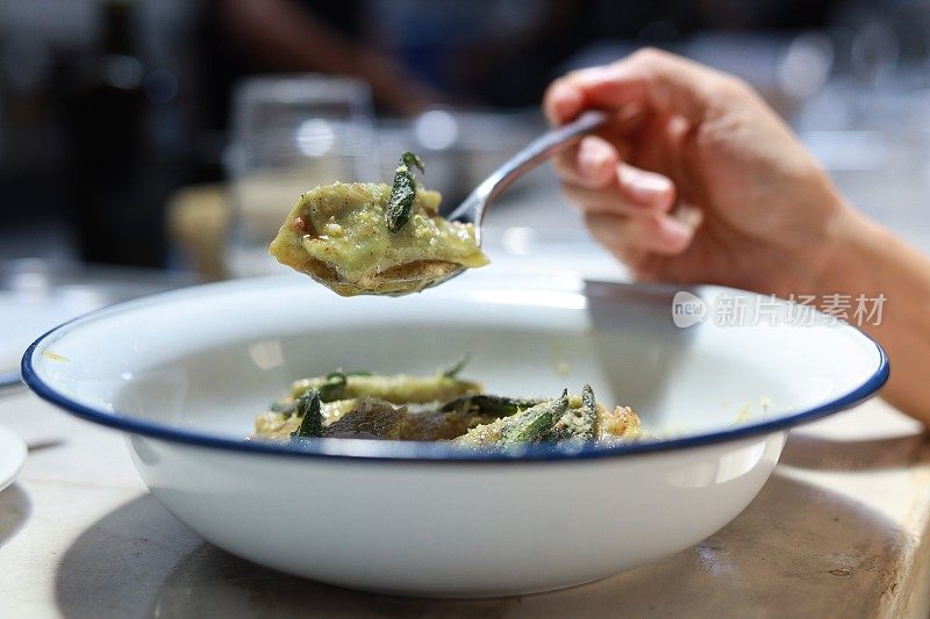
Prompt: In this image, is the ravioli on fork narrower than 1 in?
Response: No

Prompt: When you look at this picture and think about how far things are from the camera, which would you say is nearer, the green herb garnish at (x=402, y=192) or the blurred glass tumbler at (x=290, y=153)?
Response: The green herb garnish

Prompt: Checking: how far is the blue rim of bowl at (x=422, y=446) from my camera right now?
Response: Roughly 13.9 in

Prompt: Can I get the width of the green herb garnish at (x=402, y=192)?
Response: Roughly 0.3 in

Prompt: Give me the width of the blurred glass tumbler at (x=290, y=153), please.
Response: Roughly 3.3 in

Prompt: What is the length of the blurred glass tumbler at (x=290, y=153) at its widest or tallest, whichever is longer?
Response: Roughly 4.8 in

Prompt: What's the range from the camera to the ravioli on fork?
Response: Roughly 17.9 in

